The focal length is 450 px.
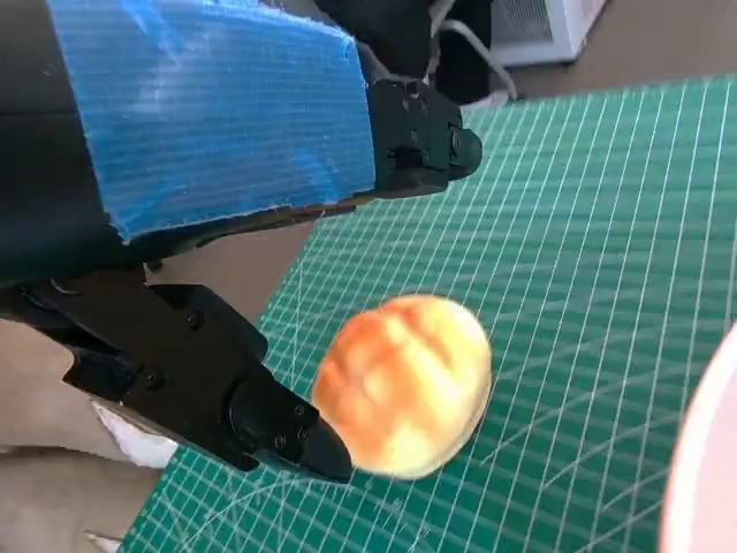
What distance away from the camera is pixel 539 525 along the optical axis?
0.16 metres

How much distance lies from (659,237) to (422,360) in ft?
0.43

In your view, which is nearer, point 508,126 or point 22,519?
point 508,126

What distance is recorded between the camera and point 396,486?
192mm

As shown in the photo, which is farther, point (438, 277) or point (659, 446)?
point (438, 277)

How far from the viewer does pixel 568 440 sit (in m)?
0.17

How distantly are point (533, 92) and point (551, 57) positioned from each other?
0.13 m

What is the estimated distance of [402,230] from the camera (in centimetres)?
28.9

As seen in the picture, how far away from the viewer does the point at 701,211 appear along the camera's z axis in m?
0.20

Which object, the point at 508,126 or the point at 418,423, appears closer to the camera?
the point at 418,423

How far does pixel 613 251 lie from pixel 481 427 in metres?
0.10

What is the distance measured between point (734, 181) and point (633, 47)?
1.21 metres

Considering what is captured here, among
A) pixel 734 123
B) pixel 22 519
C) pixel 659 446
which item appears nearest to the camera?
pixel 659 446

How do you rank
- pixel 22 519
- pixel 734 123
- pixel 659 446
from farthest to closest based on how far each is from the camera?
pixel 22 519 > pixel 734 123 > pixel 659 446

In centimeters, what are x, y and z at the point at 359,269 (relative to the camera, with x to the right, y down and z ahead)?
(-0.4, -0.6, 28.5)

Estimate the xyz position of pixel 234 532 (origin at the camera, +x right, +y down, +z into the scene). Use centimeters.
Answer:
(-6.3, 12.1, 21.4)

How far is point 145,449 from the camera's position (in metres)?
0.56

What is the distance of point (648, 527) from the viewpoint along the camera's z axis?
0.483ft

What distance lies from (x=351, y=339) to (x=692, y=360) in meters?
0.13

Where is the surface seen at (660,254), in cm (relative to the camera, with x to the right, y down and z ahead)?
(13.2, -1.1, 20.2)

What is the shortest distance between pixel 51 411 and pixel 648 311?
0.59 meters

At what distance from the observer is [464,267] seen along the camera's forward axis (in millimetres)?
248

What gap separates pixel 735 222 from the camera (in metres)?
0.20
